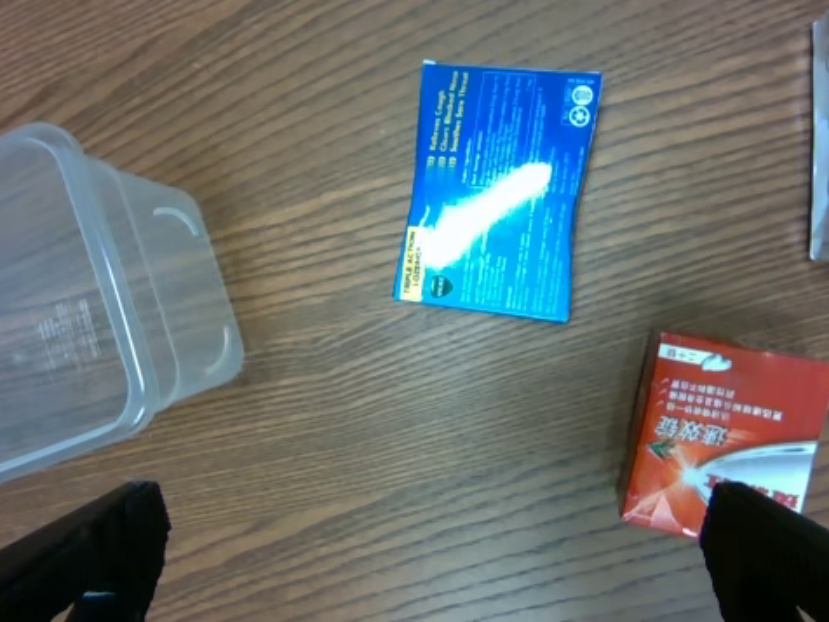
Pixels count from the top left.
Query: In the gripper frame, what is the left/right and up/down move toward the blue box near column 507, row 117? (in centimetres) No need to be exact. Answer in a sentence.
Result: In the gripper's frame, pointing the fingers straight at the blue box near column 507, row 117 calls for a shift of 3 cm right and 4 cm up.
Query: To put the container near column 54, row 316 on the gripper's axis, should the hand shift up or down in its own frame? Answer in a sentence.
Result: To aim directly at the container near column 54, row 316, the end effector must shift, in its own frame, down.
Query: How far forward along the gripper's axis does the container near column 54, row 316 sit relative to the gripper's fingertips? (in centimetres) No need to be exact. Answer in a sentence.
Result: The container near column 54, row 316 lies ahead of the gripper tips, along the gripper axis, by 24 cm.
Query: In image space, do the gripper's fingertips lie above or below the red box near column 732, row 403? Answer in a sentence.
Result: In the image, the gripper's fingertips are below the red box near column 732, row 403.
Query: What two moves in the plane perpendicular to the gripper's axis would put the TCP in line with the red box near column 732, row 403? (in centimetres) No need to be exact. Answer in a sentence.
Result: The in-plane displacement from the gripper axis to the red box near column 732, row 403 amounts to 13 cm right and 6 cm down.
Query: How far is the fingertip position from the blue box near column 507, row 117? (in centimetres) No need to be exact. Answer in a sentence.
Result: Measured from the fingertips, the blue box near column 507, row 117 is 20 cm away.
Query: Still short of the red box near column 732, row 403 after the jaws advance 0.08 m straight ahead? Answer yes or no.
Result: yes
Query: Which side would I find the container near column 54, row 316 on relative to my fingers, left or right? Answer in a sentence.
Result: Measured against the claw, the container near column 54, row 316 lies left.
